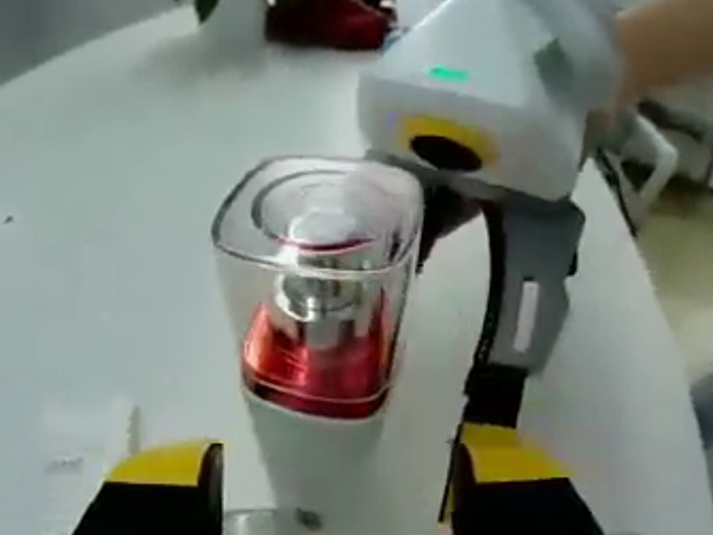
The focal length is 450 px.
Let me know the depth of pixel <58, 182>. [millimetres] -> 403 mm
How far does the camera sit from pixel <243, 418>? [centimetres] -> 22.7 cm
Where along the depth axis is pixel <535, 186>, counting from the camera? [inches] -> 5.2 in
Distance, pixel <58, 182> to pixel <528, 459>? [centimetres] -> 49.4 cm
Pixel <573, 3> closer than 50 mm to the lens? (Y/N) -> N
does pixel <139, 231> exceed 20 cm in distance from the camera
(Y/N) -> Y
